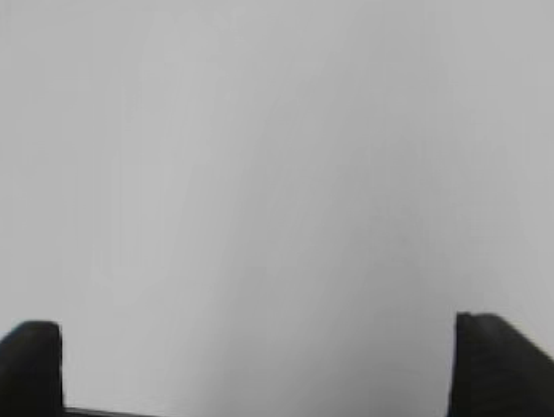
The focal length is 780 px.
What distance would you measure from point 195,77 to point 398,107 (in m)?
0.097

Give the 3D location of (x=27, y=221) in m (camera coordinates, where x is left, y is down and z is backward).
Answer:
(0.109, 0.006, -0.342)

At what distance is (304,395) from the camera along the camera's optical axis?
319 mm

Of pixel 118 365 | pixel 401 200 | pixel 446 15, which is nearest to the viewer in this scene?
pixel 118 365

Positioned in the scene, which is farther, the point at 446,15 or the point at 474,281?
the point at 446,15

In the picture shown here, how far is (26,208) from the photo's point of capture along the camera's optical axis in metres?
0.344

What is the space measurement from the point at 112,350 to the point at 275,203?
0.310ft

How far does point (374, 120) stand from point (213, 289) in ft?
0.362

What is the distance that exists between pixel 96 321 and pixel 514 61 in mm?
231

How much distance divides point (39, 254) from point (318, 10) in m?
0.178

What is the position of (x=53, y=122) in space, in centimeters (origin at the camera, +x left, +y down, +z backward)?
(10.3, -4.0, -36.1)

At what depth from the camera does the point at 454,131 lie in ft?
1.200

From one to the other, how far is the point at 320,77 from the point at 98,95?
4.14 inches

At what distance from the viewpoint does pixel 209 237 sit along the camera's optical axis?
1.123ft

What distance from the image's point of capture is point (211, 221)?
34.5 cm

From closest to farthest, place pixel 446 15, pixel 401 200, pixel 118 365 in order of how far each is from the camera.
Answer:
pixel 118 365 < pixel 401 200 < pixel 446 15

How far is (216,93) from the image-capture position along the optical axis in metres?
0.369

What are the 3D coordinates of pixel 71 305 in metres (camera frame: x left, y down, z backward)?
(0.087, 0.041, -0.329)

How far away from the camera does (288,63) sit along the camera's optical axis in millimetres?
377

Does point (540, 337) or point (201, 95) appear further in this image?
point (201, 95)

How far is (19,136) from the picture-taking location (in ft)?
1.173

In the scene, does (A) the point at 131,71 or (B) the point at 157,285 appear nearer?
(B) the point at 157,285

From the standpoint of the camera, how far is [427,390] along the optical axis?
322 mm
